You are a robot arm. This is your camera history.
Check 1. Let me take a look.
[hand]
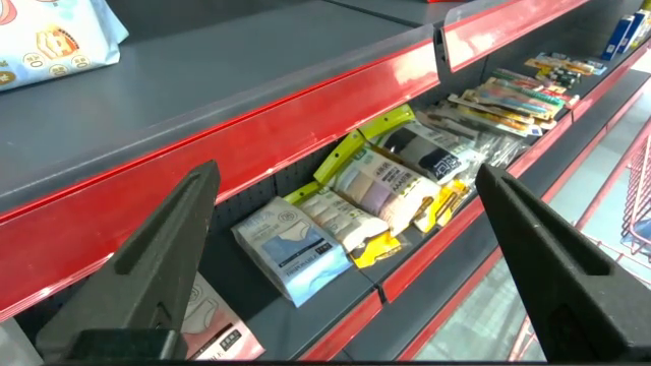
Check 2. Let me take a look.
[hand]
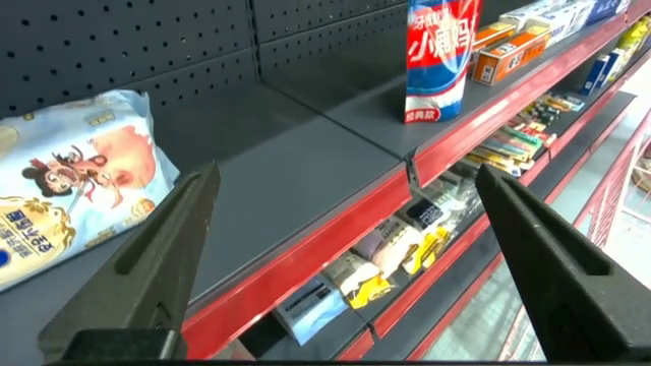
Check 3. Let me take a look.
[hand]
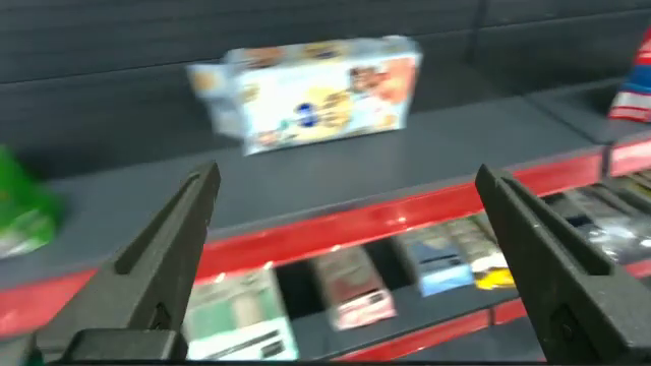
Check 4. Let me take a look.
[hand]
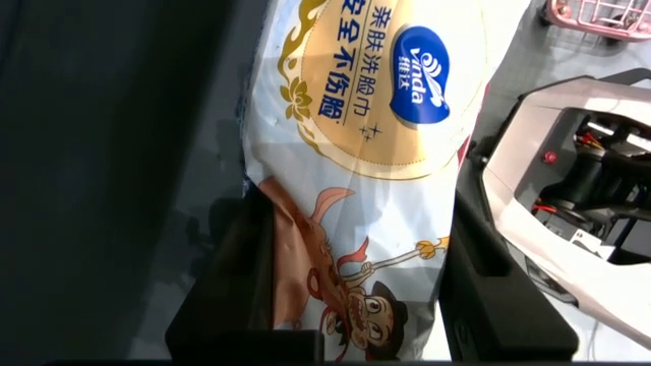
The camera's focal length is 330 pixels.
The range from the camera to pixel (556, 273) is 77.0 centimeters.
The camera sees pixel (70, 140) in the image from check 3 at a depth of 44.7 centimeters.
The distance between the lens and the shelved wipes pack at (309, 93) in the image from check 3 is 37.1 centimeters.
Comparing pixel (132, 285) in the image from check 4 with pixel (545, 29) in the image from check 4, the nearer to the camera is pixel (132, 285) in the image from check 4.
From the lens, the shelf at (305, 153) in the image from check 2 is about 40.6 centimeters away.
